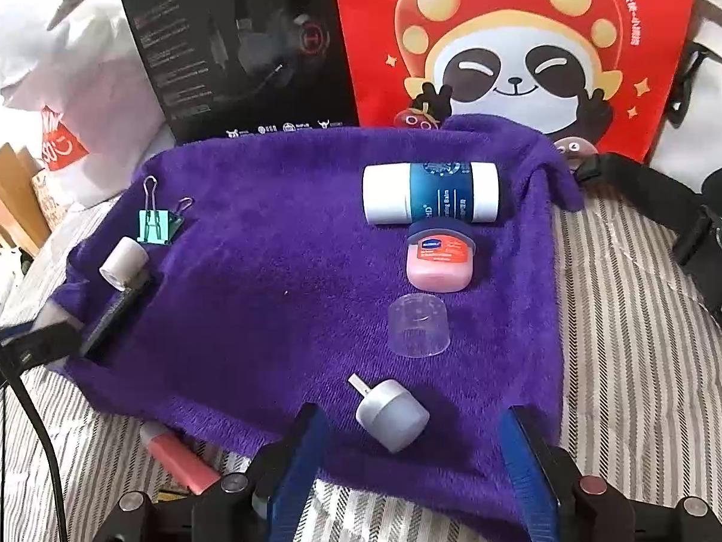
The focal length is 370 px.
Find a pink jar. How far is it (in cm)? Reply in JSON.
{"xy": [441, 247], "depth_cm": 18.0}
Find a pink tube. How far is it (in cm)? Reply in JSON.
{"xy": [162, 444], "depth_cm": 14.1}
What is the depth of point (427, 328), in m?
0.16
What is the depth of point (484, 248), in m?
0.20
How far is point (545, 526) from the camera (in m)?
0.07
